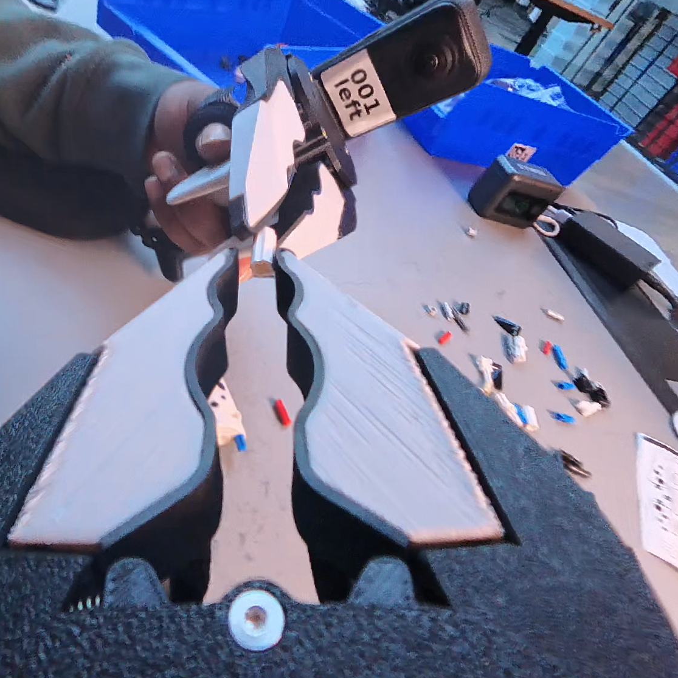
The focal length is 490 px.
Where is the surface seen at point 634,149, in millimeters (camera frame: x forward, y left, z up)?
(4734, -2555, 1725)

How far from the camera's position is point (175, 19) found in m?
0.500

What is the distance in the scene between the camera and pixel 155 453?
72 mm

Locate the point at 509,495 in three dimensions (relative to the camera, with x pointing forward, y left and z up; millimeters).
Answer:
(76, -23, -21)

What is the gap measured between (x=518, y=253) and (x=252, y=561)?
0.446m

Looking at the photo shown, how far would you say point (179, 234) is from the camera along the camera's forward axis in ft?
0.821

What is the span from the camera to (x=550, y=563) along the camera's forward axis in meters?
0.068

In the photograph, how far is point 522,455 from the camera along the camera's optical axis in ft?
0.270

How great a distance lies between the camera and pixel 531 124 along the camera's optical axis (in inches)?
25.63

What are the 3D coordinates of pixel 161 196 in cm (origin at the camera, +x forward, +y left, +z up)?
(24.0, 9.4, 7.6)

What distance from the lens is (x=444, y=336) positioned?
1.286 feet

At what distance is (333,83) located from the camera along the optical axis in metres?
0.263

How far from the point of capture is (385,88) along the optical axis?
25.7 centimetres
